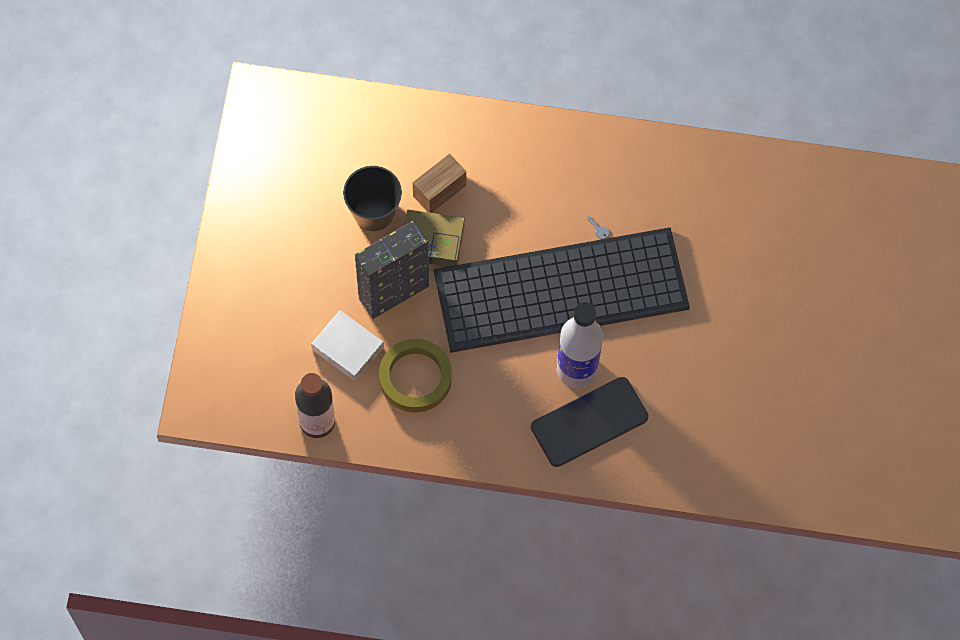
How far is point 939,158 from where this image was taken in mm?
4712

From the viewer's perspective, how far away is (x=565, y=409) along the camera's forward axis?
370.5 cm

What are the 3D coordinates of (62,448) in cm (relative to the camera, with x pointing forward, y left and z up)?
(449.3, 73.2, -22.5)

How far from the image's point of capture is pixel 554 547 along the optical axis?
4440mm

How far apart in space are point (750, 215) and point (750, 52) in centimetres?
102.3

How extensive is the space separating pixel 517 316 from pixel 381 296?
0.205 m

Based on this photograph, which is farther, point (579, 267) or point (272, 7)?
point (272, 7)

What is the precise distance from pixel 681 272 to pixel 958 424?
0.459m

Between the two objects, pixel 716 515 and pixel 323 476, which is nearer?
pixel 716 515

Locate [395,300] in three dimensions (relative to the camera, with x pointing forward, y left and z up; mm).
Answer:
(3746, 124, 29)

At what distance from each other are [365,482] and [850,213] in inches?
42.87

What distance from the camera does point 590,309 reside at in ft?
11.554

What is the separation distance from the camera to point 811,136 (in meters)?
4.725

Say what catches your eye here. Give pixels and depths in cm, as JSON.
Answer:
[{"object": "keyboard", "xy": [557, 286], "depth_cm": 376.3}, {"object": "cup", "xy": [372, 196], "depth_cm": 382.5}]

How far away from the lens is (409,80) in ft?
15.601

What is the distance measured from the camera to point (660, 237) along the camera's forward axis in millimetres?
3793

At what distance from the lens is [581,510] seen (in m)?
4.465
